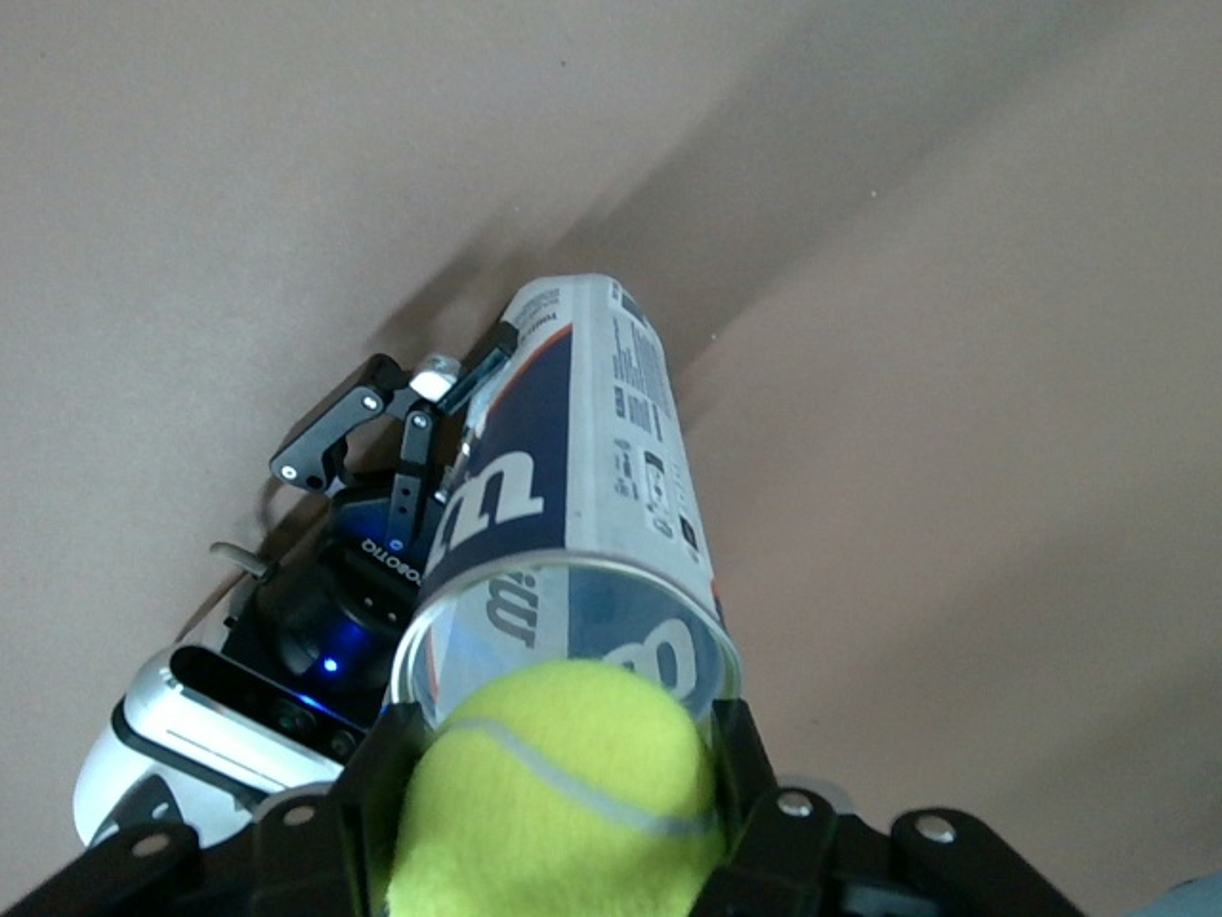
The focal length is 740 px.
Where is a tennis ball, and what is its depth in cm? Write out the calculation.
Location: (562, 791)
Opposite edges: (407, 788), (715, 788)
Apparent span = 715 - 407 = 308 px
Real span ≈ 5.4 cm
Depth = focal length × real span / apparent span = 740 × 5.4 / 308 = 13.0 cm
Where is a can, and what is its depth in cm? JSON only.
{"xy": [569, 549], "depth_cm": 15.4}
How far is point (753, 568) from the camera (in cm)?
41.7
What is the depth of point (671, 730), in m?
0.13
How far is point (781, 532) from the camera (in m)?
0.40
